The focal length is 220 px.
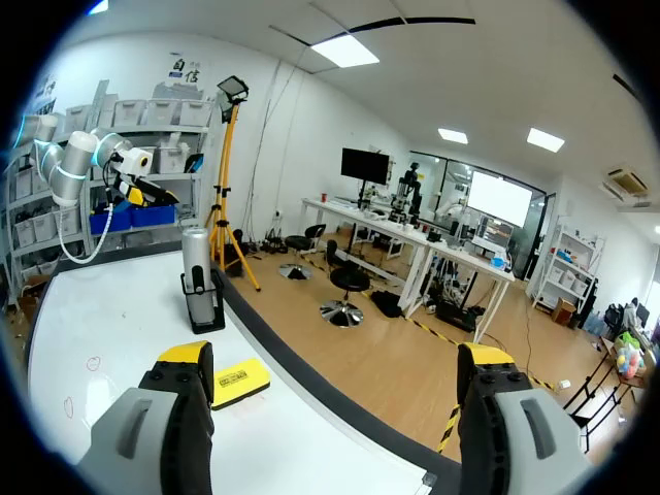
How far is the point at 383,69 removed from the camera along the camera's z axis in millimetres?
2024

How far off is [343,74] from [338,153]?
1394mm

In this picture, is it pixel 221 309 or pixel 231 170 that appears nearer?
pixel 221 309

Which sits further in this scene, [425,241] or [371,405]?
[425,241]

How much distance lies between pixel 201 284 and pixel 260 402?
0.214 m

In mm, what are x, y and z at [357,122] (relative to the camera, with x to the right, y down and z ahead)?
(406, -2424, 3519)

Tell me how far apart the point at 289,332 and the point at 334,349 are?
34.8cm

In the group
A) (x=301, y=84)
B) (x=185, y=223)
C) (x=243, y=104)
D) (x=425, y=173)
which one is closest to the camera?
(x=185, y=223)

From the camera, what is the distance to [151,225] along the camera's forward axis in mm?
1316

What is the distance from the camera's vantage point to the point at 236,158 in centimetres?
222.2

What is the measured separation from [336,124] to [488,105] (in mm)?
2435

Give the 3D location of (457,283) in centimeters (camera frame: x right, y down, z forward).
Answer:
(159.9, 40.1, 251.9)

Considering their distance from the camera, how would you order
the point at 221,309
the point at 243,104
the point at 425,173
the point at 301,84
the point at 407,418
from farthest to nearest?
the point at 425,173 → the point at 301,84 → the point at 243,104 → the point at 407,418 → the point at 221,309

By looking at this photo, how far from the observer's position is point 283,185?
9.482ft

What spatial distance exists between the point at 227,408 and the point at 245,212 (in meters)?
2.686

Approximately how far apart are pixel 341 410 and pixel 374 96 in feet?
13.098

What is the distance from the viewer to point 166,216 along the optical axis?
1.397 meters

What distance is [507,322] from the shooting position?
2.030 meters

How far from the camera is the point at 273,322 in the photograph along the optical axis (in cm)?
154.7

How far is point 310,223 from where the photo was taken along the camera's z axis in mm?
3414

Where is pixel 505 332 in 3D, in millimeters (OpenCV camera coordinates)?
(1980, 931, 1824)

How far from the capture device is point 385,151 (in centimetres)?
447.4

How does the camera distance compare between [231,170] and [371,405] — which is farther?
[231,170]
